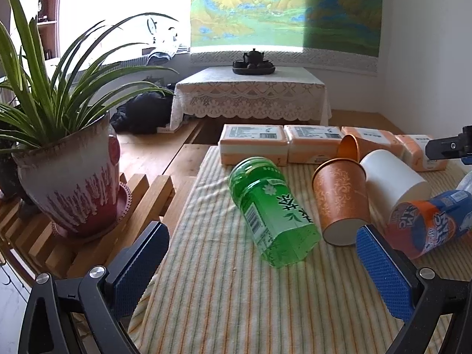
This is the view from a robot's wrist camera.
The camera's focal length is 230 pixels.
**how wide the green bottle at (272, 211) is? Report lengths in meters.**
Approx. 0.054 m.

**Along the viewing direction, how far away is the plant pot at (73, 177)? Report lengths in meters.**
Approx. 0.181 m.

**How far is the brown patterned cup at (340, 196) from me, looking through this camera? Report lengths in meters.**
Approx. 0.228 m.

